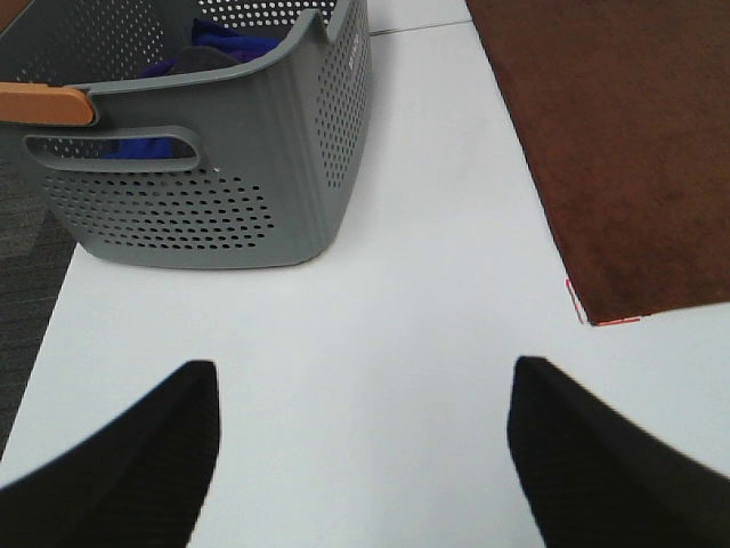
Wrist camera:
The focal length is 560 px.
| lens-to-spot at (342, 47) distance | 42.7cm |
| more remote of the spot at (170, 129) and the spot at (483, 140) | The spot at (483, 140) |
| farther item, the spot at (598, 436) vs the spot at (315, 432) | The spot at (315, 432) |
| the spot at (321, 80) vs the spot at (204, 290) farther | The spot at (204, 290) |
